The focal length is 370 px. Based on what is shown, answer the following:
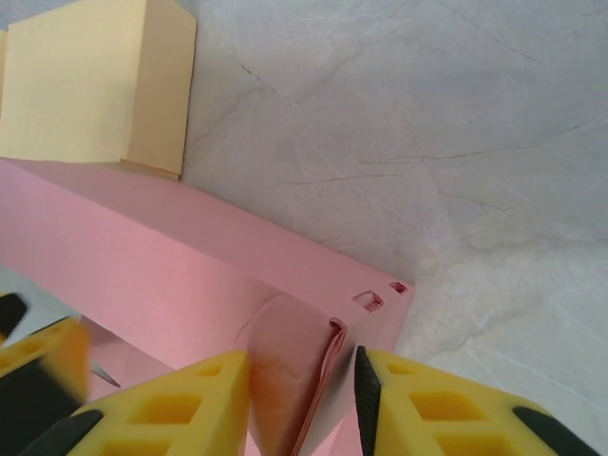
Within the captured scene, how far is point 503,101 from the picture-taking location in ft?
0.508

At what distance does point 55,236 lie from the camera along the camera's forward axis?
126mm

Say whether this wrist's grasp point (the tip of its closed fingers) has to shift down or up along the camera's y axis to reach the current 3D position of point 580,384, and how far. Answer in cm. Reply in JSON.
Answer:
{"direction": "down", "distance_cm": 2.3}

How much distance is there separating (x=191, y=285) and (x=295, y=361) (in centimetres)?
3.7

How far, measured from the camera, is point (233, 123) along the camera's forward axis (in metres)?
0.221

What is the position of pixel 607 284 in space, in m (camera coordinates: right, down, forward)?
(0.113, 0.020, 0.136)

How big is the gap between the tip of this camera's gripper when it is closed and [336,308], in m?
0.017

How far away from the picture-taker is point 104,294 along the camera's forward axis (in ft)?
0.383

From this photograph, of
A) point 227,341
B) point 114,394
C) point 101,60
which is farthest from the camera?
point 101,60

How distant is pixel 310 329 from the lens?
0.086m

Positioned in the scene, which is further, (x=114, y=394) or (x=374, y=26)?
(x=374, y=26)

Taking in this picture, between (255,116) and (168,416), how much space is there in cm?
17.5

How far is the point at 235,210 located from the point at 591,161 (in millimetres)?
160

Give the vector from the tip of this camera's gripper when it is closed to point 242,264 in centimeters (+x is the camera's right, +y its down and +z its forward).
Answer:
(-1.7, -2.5, 1.1)

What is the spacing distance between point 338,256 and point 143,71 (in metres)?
0.147

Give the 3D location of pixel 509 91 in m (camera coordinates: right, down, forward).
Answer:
(0.087, -0.057, 0.154)

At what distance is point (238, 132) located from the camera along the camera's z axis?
218 mm

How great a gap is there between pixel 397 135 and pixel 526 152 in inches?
2.12

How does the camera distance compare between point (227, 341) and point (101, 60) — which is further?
point (101, 60)

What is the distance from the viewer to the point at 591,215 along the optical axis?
139mm

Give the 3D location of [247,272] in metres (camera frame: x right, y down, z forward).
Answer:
(-0.014, 0.011, 0.098)

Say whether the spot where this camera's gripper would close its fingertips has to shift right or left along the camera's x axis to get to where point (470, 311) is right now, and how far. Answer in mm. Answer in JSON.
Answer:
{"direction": "right", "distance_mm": 71}

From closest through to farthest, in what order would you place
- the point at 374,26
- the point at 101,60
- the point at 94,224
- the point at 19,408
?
the point at 94,224, the point at 19,408, the point at 374,26, the point at 101,60

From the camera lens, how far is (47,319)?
0.979 ft

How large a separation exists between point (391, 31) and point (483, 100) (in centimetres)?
5.6

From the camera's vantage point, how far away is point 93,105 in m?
0.217

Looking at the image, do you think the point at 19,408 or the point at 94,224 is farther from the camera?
the point at 19,408
